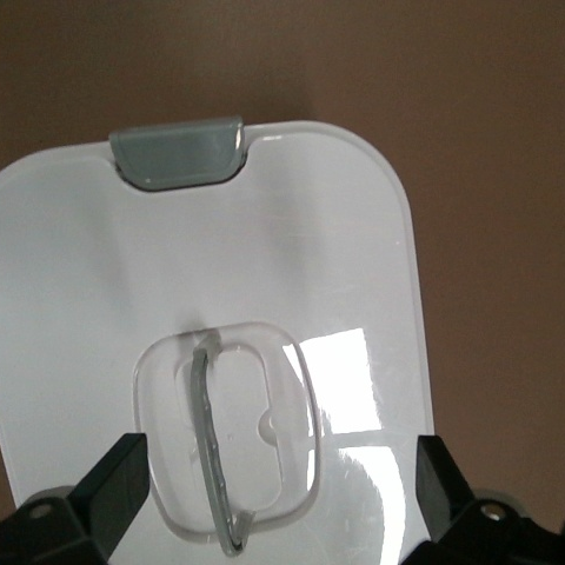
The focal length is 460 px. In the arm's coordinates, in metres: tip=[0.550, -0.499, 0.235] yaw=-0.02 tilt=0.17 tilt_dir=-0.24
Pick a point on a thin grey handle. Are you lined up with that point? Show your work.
Thin grey handle: pixel (232, 530)
Spot straight below the gripper: (265, 380)
Error right in the image ≈ -0.020 m
Error up in the image ≈ -0.081 m
Image right, in the arm's axes = (cos(yaw), sin(yaw)) = (cos(-0.02), sin(-0.02)) = (1.000, -0.020)
Image up, in the arm's axes = (-sin(yaw), cos(yaw)) = (0.020, 1.000)
Move = error right × image right + error up × image up = -0.020 × (1.000, -0.020) + (-0.081) × (0.020, 1.000) = (-0.022, -0.081) m
Goal = tip + move = (0.550, -0.499) + (-0.022, -0.081) = (0.528, -0.580) m
Distance to move = √((-0.022)² + (-0.081)²) = 0.084 m
Lined up (within 0.02 m)? 0.084 ≥ 0.02, so no
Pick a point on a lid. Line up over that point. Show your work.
Lid: pixel (234, 318)
Spot straight below the gripper: (265, 380)
Error right in the image ≈ -0.015 m
Error up in the image ≈ 0.036 m
Image right, in the arm's axes = (cos(yaw), sin(yaw)) = (cos(-0.02), sin(-0.02)) = (1.000, -0.020)
Image up, in the arm's axes = (-sin(yaw), cos(yaw)) = (0.020, 1.000)
Move = error right × image right + error up × image up = -0.015 × (1.000, -0.020) + 0.036 × (0.020, 1.000) = (-0.014, 0.036) m
Goal = tip + move = (0.550, -0.499) + (-0.014, 0.036) = (0.536, -0.463) m
Distance to move = √((-0.014)² + 0.036²) = 0.039 m
Already lined up (within 0.02 m)? 0.039 ≥ 0.02, so no
